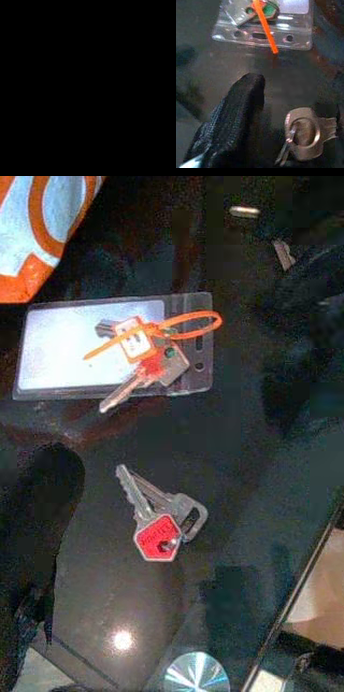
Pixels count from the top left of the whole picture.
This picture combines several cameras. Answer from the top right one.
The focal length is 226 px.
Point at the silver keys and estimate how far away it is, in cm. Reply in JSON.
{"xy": [305, 134], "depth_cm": 11.6}
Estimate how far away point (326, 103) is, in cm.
12.5
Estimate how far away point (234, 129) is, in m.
0.064
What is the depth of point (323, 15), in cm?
14.7
